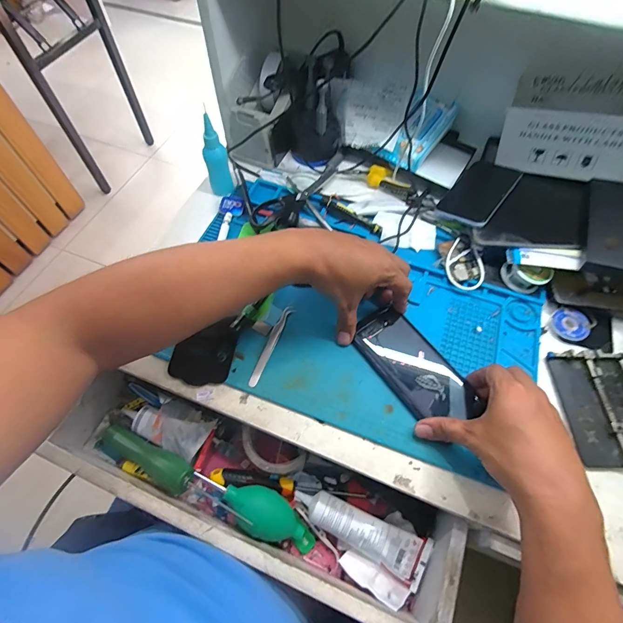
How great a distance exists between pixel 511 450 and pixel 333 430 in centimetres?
17.5

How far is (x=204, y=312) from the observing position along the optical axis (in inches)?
13.53

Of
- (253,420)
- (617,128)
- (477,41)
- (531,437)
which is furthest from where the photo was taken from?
(477,41)

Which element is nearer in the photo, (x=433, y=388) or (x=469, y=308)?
(x=433, y=388)

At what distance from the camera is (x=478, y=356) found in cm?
44.5

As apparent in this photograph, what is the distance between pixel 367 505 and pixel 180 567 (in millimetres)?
226

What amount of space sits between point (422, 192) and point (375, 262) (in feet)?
0.823

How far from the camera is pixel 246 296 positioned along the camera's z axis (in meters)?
0.355

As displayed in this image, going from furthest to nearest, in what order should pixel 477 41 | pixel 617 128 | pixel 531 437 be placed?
pixel 477 41 → pixel 617 128 → pixel 531 437

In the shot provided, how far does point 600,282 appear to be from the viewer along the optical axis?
1.560ft

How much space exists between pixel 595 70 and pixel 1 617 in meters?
0.810

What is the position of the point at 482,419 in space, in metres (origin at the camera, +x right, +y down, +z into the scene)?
(0.163, 0.103, 0.343)

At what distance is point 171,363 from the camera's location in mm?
436

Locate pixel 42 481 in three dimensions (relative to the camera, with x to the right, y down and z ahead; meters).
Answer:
(-0.359, 0.227, 0.480)

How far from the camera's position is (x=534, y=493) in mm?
281

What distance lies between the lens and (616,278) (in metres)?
0.474

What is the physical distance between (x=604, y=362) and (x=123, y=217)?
181.5 cm

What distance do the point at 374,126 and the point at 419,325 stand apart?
0.328m

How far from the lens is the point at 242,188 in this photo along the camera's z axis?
1.830ft

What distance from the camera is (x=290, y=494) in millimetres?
442

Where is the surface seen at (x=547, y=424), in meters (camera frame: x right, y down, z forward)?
(0.201, 0.096, 0.307)

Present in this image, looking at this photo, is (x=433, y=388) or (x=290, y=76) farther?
(x=290, y=76)

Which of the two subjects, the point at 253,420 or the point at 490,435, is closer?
the point at 490,435
